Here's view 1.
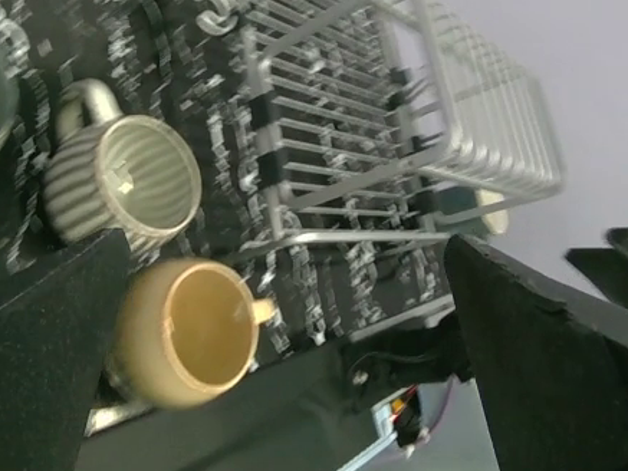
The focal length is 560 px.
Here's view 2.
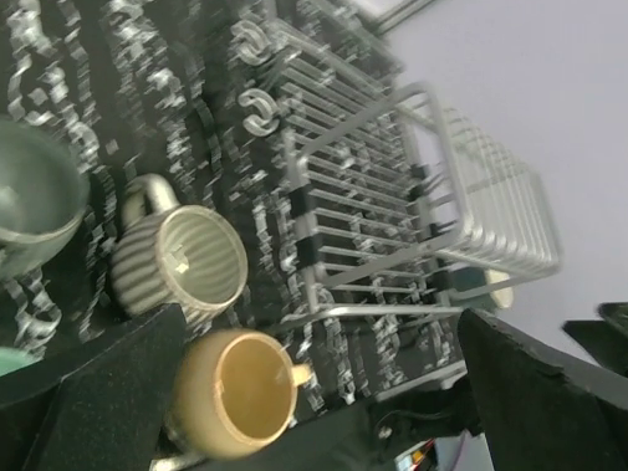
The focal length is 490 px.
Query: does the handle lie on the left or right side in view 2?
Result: left
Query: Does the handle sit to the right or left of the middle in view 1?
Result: left
